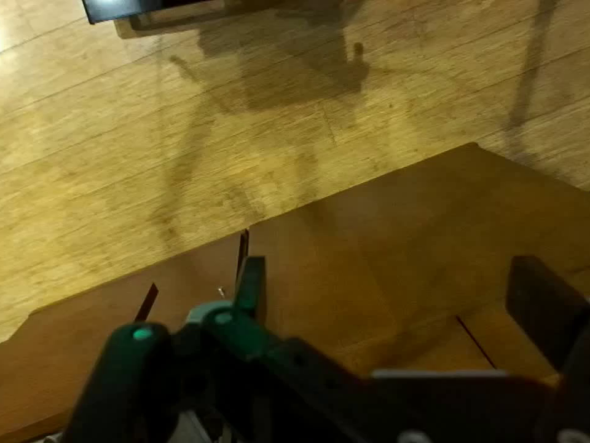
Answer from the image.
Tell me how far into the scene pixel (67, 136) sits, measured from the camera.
1293 millimetres
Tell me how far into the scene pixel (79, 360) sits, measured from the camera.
499 millimetres
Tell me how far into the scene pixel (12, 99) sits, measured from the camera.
1251 millimetres
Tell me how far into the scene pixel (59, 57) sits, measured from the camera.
1219 millimetres
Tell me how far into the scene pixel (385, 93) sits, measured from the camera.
1277 millimetres
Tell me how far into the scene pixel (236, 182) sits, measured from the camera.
1351 millimetres
